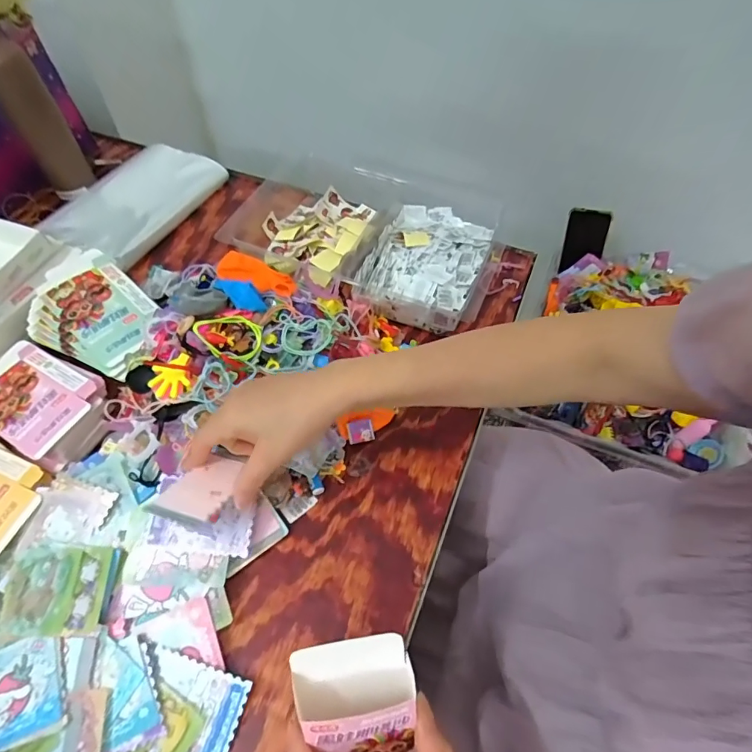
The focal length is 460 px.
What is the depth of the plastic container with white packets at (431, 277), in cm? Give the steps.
Edges: (448, 207), (392, 320)
Actual size ~ 15.9 cm
Apparent size = sqrt((448 - 392)**2 + (320 - 207)**2) = 126 px
Depth = focal length * actual size / apparent size = 460 * 15.9 / 126 = 58.0 cm
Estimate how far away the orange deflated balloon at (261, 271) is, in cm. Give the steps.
Edges: (218, 262), (296, 288)
Actual size ~ 9.2 cm
Apparent size = sqrt((296 - 218)**2 + (288 - 262)**2) = 82 px
Depth = focal length * actual size / apparent size = 460 * 9.2 / 82 = 51.6 cm
